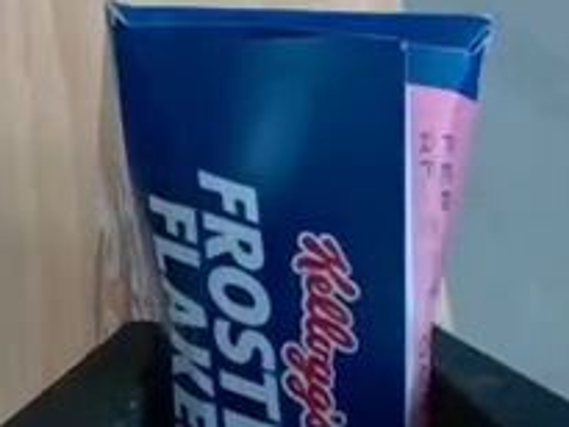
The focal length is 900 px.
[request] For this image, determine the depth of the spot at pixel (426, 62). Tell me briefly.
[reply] 3.5 in.
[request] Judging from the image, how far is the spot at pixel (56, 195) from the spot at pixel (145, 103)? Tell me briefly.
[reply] ~5.4 in
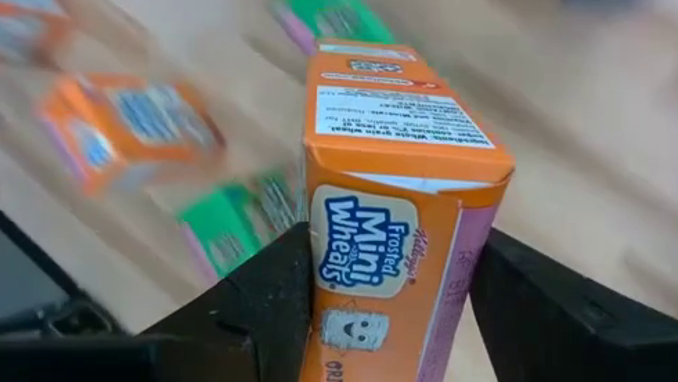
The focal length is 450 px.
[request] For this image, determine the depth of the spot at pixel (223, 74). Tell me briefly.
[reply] 15.9 in.
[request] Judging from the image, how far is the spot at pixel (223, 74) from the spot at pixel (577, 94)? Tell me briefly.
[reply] ~11.5 in
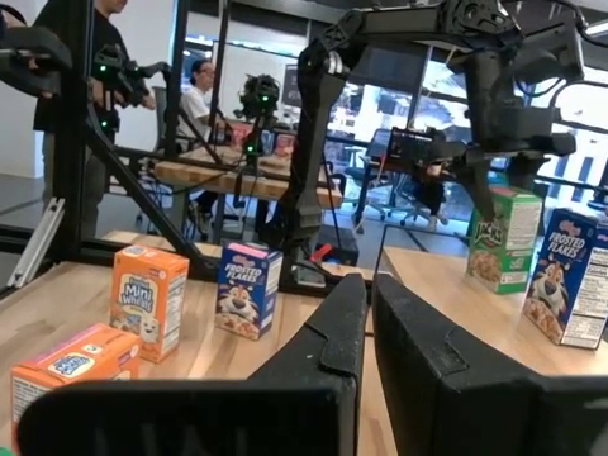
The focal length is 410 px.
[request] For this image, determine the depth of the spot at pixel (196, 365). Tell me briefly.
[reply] 20.1 in.
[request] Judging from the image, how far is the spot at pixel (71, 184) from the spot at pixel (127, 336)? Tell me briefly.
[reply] ~18.5 in
